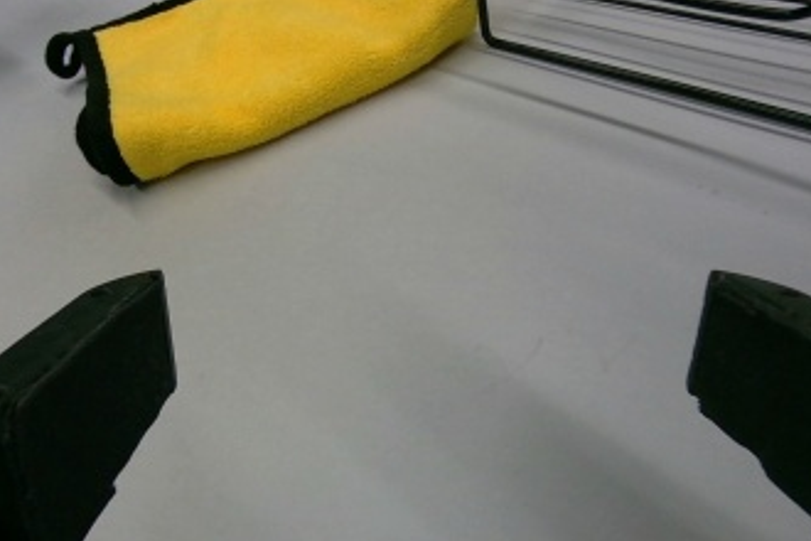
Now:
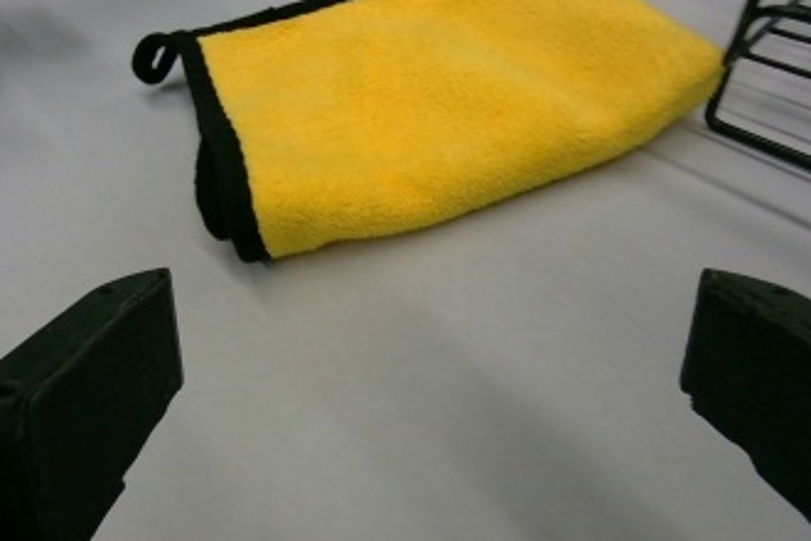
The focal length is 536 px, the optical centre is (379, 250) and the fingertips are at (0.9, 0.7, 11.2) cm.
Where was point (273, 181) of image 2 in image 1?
[129, 115]
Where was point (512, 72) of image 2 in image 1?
[326, 20]
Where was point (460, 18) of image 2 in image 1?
out of view
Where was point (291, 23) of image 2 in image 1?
[170, 13]
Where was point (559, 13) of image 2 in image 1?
out of view
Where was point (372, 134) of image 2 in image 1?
[218, 80]
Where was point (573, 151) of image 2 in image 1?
[366, 69]
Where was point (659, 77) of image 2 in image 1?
[426, 4]
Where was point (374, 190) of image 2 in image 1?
[210, 116]
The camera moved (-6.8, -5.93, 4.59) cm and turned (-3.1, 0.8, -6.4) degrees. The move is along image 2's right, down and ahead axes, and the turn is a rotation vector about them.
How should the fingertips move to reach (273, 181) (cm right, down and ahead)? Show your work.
In image 1: (129, 115)
Lens distortion: small
Without the rotation = (129, 115) rotated by (3.1, -0.8, 6.4) degrees = (134, 54)
Parallax in x = 134 - 273 = -139 px
Pixels from centre = 134 - 379 = -245 px
Depth = (focal length · move right - pixels from centre · move ahead) / parallax = (536 · (-6.8) - (-245) · 4.59) / (-139) = (-3644.8 - (-1124.55)) / (-139) = -2520.25 / (-139) = 18.1 cm
Right of the camera = (x - centre x) · depth / focal length = (273 - 379) · 18.1 / 536 = -3.6 cm
Down from the camera = (y - centre y) · depth / focal length = (181 - 250) · 18.1 / 536 = -2.3 cm
Offset = (right, down, depth) - fingertips = (-3.6, -2.3, 18.1) - (0.9, 0.7, 11.2) = (-4.5, -3.0, 6.9) cm
Between the fingers? no
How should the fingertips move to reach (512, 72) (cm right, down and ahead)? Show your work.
In image 1: (326, 20)
Lens distortion: small
Without the rotation = (326, 20) rotated by (3.1, -0.8, 6.4) degrees = (345, -21)
Parallax in x = 345 - 512 = -167 px
Pixels from centre = 345 - 379 = -34 px
Depth = (focal length · move right - pixels from centre · move ahead) / parallax = (536 · (-6.8) - (-34) · 4.59) / (-167) = (-3644.8 - (-156.06)) / (-167) = -3488.74 / (-167) = 20.9 cm
Right of the camera = (x - centre x) · depth / focal length = (512 - 379) · 20.9 / 536 = 5.2 cm
Down from the camera = (y - centre y) · depth / focal length = (72 - 250) · 20.9 / 536 = -6.9 cm
Offset = (right, down, depth) - fingertips = (5.2, -6.9, 20.9) - (0.9, 0.7, 11.2) = (4.3, -7.6, 9.7) cm
Between the fingers? no
